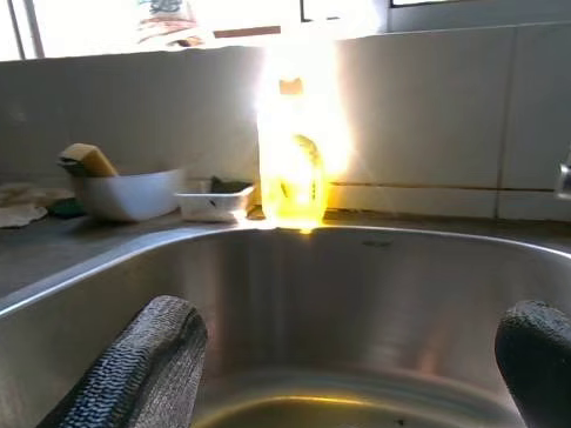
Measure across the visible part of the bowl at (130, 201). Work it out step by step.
True size ≈ 5.4 cm
Edge pixels: (128, 175), (132, 221)
Size in the image = sqrt((132 - 128)^2 + (221 - 175)^2) = 46 px
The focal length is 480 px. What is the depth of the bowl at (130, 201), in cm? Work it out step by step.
Distance = focal length * true size / size in the image = 480 * 5.4 / 46 = 56.3 cm
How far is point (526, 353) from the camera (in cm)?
9.0
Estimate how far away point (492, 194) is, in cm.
51.9
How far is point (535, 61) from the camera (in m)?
0.464
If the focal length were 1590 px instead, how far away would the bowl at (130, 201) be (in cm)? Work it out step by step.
Distance = focal length * true size / size in the image = 1590 * 5.4 / 46 = 186.7 cm
